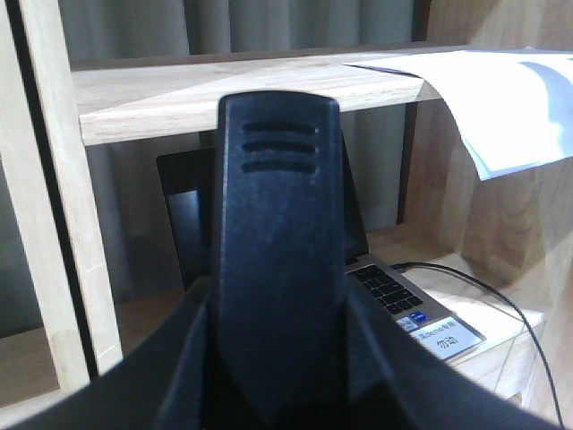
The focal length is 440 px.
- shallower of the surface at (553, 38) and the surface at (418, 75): surface at (418, 75)
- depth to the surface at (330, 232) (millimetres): 97
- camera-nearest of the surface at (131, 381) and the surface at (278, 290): surface at (131, 381)
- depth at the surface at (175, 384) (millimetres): 65
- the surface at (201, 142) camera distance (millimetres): 651
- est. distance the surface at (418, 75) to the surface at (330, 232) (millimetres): 320
